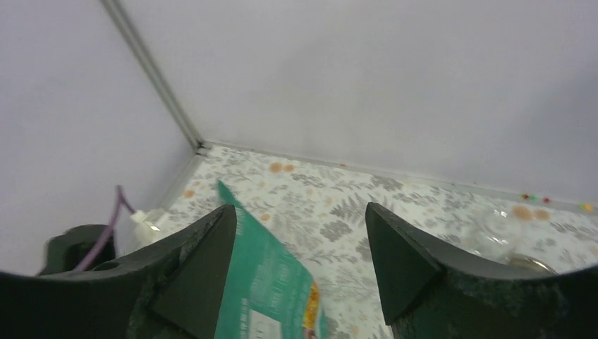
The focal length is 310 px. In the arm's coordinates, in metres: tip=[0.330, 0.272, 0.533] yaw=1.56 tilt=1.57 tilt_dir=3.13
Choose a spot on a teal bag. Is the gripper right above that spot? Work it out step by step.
Teal bag: at (271, 306)
Going straight down, the gripper lands: below the image
Offset right in the image ≈ -0.087 m
Offset up in the image ≈ 0.039 m
Image right, in the arm's axes = (cos(yaw), sin(yaw)) = (cos(1.56), sin(1.56)) = (0.011, 1.000)
Image up, in the arm's axes = (-sin(yaw), cos(yaw)) = (-1.000, 0.011)
Move = offset right × image right + offset up × image up = -0.087 × (0.011, 1.000) + 0.039 × (-1.000, 0.011) = (-0.040, -0.087) m
Target = tip + move = (0.330, 0.272) + (-0.040, -0.087) = (0.290, 0.185) m
Distance to move = √((-0.040)² + (-0.087)²) = 0.096 m
Lined up (within 0.02 m)? 0.096 ≥ 0.02, so no
